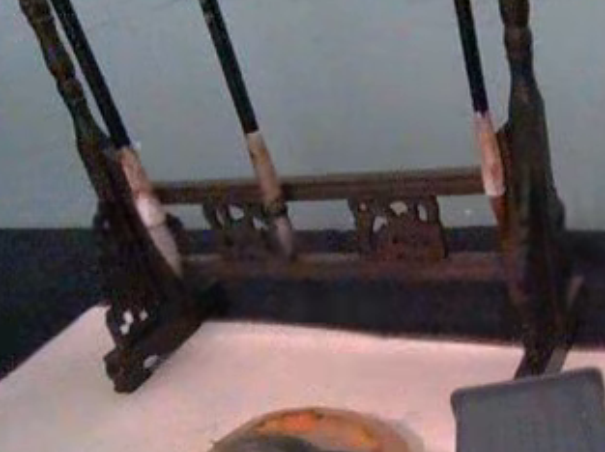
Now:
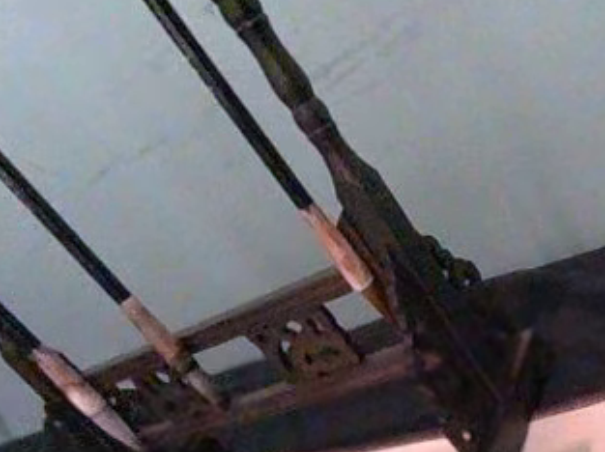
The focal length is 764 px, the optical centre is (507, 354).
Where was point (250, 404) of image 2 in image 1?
[313, 263]
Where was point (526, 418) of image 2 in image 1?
[567, 347]
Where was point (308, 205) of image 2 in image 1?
[483, 110]
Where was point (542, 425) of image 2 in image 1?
[579, 357]
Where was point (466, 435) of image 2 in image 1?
[533, 343]
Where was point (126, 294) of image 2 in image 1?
[254, 127]
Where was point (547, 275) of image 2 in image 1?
[582, 238]
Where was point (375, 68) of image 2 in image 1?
hidden
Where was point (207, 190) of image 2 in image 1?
[284, 55]
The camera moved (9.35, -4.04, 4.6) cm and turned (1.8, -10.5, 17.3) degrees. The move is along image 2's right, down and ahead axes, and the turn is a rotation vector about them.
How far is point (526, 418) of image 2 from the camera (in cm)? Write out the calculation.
In image 1: (567, 347)
Lens distortion: small
Corrected for the turn = (567, 347) rotated by (-1.8, 10.5, -17.3) degrees = (708, 331)
Disparity in x = 708 − 526 = 182 px
Pixels from centre = 708 − 507 = 201 px
Depth = (focal length × move right − pixels from centre × move ahead) / disparity = (764 × 9.35 − 201 × 4.6) / 182 = (7143.4 − 924.6) / 182 = 6218.8 / 182 = 34.2 cm
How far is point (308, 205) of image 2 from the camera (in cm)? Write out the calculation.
In image 1: (483, 110)
Lens distortion: small
Corrected for the turn = (483, 110) rotated by (-1.8, 10.5, -17.3) degrees = (553, 132)
Disparity in x = 553 − 308 = 245 px
Pixels from centre = 553 − 507 = 46 px
Depth = (focal length × move right − pixels from centre × move ahead) / disparity = (764 × 9.35 − 46 × 4.6) / 245 = (7143.4 − 211.6) / 245 = 6931.8 / 245 = 28.3 cm
